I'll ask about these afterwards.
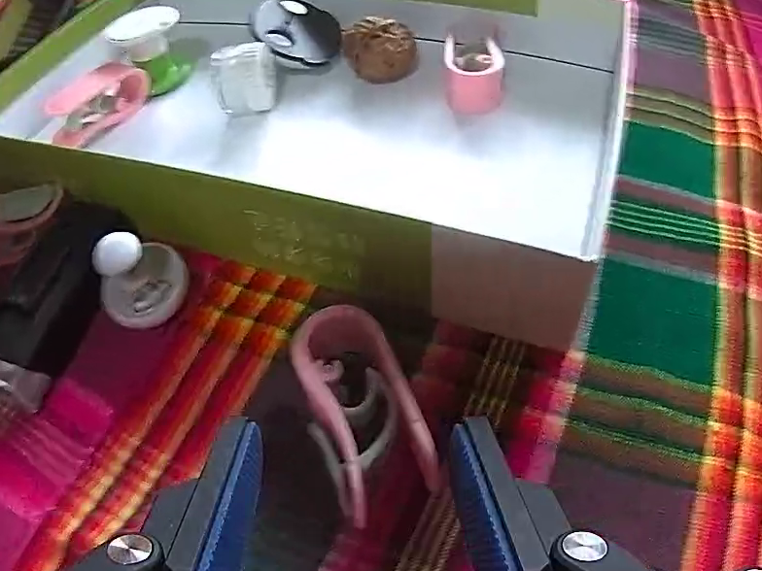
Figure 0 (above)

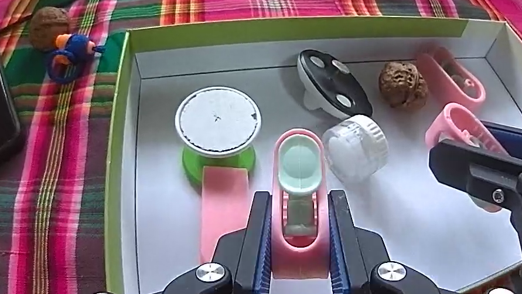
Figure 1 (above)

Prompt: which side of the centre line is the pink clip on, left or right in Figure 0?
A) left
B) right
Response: A) left

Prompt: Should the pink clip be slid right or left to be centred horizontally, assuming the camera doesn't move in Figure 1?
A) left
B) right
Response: A) left

